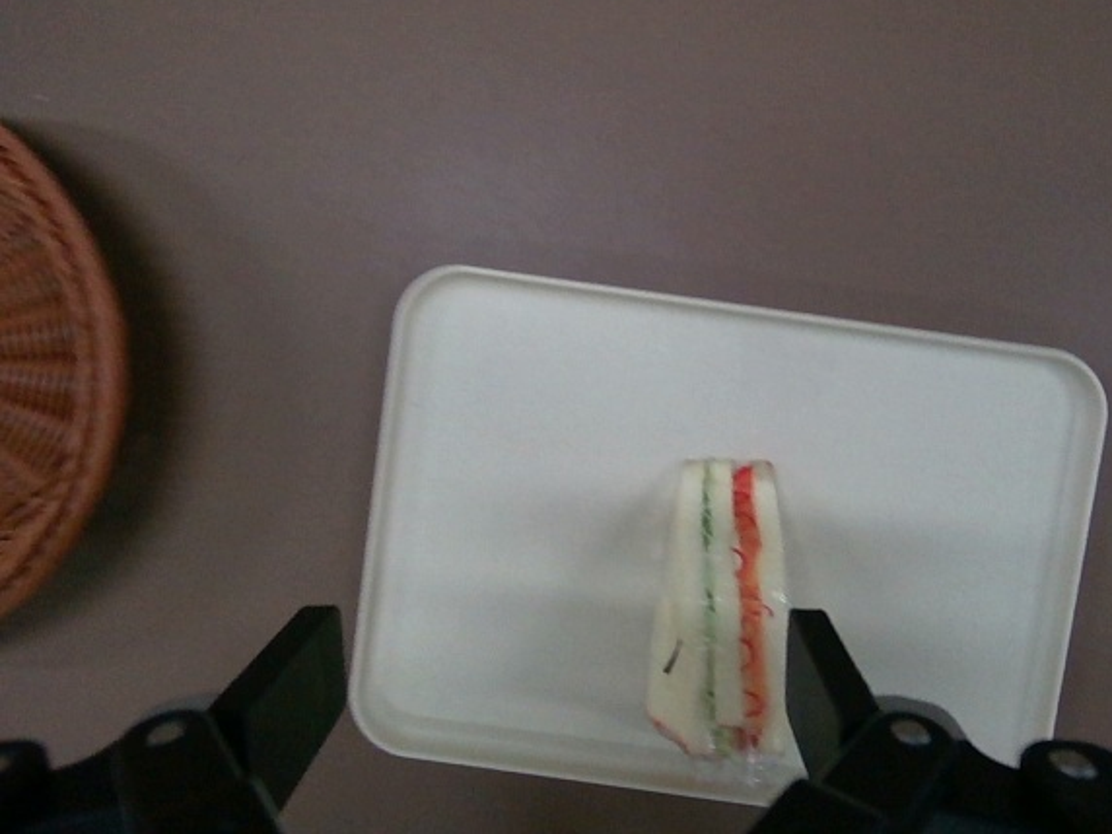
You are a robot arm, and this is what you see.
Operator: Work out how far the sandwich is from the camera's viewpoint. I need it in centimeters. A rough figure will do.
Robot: ~36 cm
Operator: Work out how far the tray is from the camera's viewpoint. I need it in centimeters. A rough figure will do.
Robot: ~40 cm
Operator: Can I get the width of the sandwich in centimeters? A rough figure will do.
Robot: ~7 cm
